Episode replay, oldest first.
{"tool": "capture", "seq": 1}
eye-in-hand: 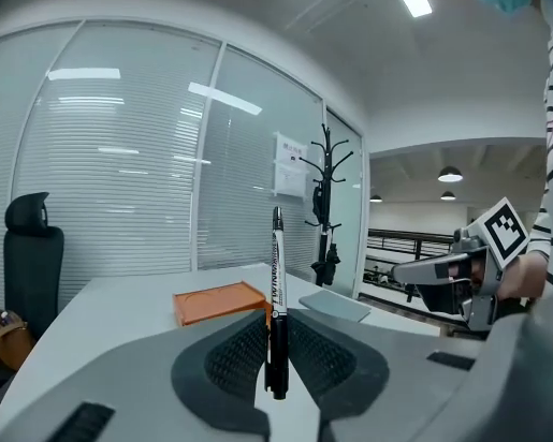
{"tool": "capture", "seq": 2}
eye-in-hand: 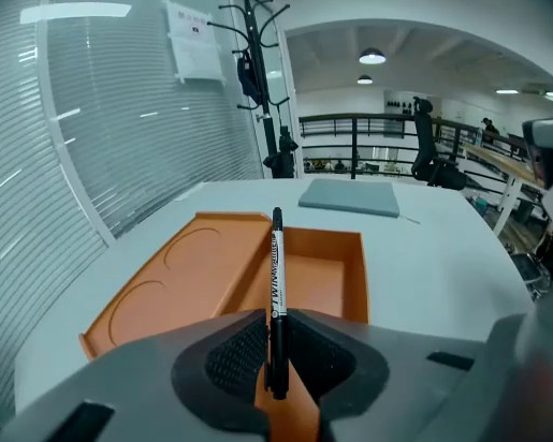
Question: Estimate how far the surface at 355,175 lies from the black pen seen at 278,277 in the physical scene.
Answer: The distance separating the black pen seen at 278,277 and the surface at 355,175 is roughly 103.4 inches.

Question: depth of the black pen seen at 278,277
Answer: Relative to the camera, the black pen seen at 278,277 sits at a depth of 4.7 inches.

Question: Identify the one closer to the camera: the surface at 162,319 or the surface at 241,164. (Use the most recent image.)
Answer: Of the surface at 162,319 and the surface at 241,164, nearest the camera position is the surface at 162,319.

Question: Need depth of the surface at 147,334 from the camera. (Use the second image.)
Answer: The surface at 147,334 is at a depth of 4.2 inches.

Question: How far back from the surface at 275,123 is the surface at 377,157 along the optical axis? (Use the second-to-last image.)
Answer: With the surface at 275,123 set to zero depth, the surface at 377,157 sits at 45.2 inches.

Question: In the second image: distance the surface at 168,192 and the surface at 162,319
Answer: From the surface at 168,192 to the surface at 162,319 it is 25.8 inches.

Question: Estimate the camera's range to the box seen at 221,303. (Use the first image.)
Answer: The box seen at 221,303 lies at roughly 16.3 inches from the camera.

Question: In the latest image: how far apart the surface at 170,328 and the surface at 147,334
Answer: The distance of the surface at 170,328 from the surface at 147,334 is about 1.0 inches.

